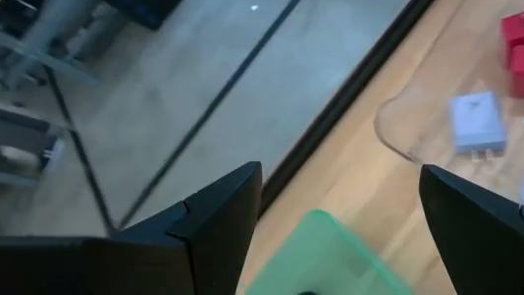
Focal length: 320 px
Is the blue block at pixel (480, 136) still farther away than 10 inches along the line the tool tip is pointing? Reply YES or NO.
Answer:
NO
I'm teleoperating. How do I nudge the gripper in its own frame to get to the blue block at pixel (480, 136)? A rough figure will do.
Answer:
16 centimetres to the right; 6 centimetres down; 19 centimetres forward
